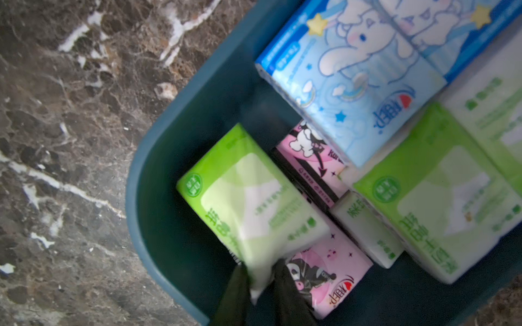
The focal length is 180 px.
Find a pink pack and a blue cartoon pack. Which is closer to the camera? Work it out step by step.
Pink pack: pixel (303, 148), depth: about 11.6 cm
Blue cartoon pack: pixel (343, 67), depth: about 8.2 cm
Compare the depths: 8.2 < 11.6
Closer: blue cartoon pack
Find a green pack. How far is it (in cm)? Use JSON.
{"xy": [448, 203], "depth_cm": 8.4}
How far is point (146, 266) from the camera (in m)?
0.082
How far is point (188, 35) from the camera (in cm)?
13.3
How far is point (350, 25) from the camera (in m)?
0.081
